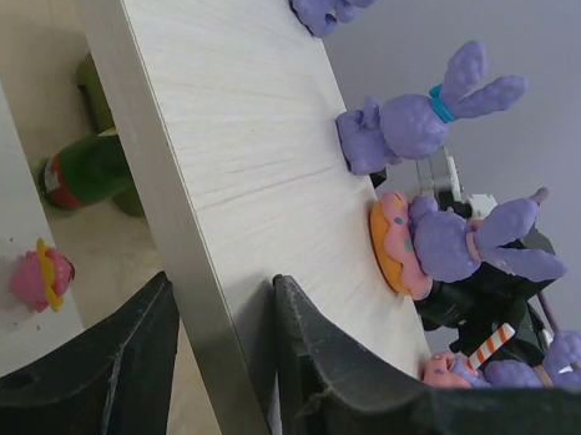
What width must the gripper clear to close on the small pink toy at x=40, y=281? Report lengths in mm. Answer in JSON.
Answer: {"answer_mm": 44}
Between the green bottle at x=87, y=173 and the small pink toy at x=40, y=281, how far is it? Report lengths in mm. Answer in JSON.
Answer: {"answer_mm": 133}
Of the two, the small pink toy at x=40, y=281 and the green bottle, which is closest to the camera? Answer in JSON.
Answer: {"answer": "small pink toy"}
